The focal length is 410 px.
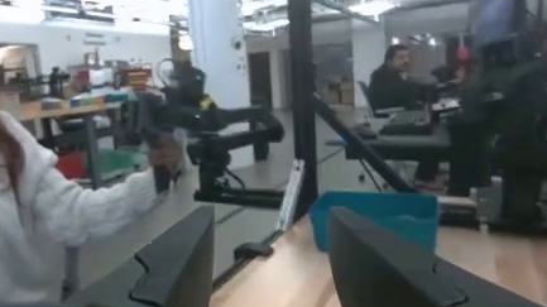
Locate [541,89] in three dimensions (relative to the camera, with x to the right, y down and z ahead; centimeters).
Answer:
(31.9, -7.7, 52.1)

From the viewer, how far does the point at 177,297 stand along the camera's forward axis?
64 mm

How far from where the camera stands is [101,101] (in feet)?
11.38

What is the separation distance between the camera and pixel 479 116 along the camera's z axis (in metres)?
0.57

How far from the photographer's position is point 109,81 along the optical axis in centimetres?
372.4

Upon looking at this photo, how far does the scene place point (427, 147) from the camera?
3.901 feet

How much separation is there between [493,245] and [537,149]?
0.16 meters

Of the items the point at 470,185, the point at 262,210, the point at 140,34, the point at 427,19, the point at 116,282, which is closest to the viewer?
the point at 116,282

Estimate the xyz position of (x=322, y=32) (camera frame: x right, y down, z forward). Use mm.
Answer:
(456, -1156, 3960)

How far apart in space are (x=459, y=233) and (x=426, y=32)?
11.327 ft

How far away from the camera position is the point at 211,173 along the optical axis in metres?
0.93

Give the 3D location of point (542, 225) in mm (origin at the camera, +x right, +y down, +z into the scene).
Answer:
(409, 110, 666)

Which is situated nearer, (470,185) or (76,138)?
(470,185)

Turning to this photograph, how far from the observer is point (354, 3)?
3.87 meters

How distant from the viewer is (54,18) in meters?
3.94

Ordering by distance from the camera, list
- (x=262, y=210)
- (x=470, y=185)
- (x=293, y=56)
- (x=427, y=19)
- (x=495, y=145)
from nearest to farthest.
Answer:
(x=495, y=145)
(x=293, y=56)
(x=262, y=210)
(x=470, y=185)
(x=427, y=19)

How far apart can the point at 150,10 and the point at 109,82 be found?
3.580 ft

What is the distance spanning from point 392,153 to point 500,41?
2.184ft

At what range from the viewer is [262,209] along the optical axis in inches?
34.63

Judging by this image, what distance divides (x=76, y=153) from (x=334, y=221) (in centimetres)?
360.0

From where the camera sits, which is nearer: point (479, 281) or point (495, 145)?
point (479, 281)

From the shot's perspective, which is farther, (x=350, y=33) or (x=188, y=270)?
(x=350, y=33)
